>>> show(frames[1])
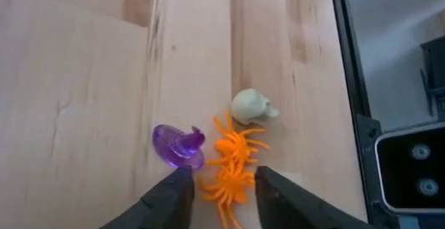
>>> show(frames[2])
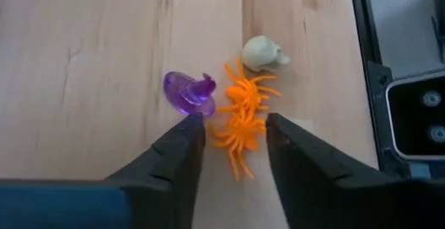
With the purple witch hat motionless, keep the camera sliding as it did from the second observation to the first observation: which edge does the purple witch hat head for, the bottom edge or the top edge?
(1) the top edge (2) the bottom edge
(2) the bottom edge
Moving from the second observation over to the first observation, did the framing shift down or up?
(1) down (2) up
(2) up
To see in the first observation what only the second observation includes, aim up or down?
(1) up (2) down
(2) down
